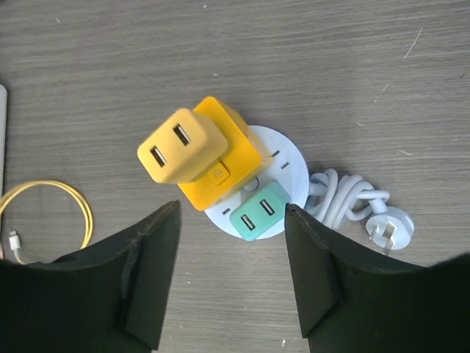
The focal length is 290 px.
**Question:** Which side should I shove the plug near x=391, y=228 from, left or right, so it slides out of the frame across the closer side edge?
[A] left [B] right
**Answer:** [A]

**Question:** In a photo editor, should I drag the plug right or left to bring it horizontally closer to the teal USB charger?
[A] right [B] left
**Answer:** [B]

